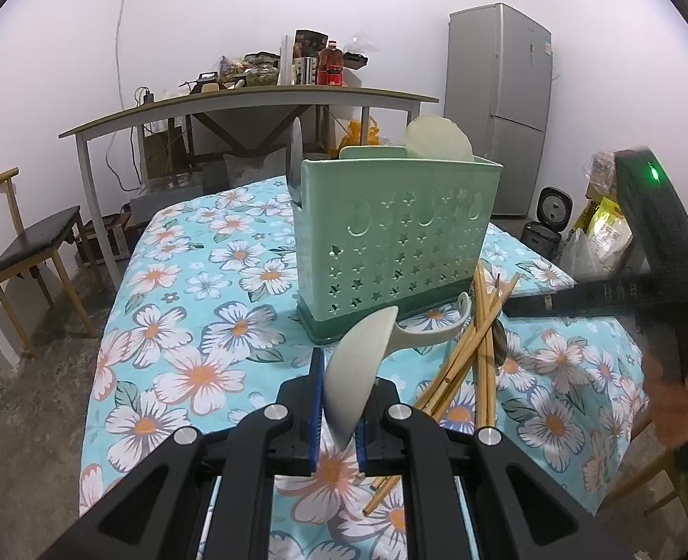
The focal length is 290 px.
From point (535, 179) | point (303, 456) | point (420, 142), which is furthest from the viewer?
point (535, 179)

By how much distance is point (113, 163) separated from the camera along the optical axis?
1291 mm

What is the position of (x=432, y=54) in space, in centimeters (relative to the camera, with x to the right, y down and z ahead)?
(69.7, -176.1, 170.3)

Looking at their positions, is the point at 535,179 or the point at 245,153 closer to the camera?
the point at 245,153

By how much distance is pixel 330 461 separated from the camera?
145mm

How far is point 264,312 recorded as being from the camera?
0.25 meters

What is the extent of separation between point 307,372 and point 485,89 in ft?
6.82

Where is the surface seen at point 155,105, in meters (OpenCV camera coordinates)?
(-0.513, -0.483, 0.569)

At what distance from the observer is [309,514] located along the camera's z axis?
0.383 ft

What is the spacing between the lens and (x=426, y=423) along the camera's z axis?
2.73 inches

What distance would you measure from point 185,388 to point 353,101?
834mm

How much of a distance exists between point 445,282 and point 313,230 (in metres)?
0.15

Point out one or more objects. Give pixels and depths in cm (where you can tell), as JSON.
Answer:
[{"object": "beige ladle-type spoon", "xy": [359, 373], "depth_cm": 8.0}, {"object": "fridge", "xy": [497, 106], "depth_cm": 143.5}, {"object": "wooden chair", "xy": [22, 248]}, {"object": "green perforated utensil holder", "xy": [392, 235], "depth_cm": 20.7}, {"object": "flowered tablecloth", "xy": [185, 344], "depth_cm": 20.6}, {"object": "grey work table", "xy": [250, 98], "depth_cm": 66.2}]

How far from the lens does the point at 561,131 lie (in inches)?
59.48

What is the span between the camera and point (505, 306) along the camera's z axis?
183 millimetres

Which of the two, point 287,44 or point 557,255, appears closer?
point 287,44

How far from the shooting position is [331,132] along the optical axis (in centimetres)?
174.6

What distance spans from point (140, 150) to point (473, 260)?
146.4 cm
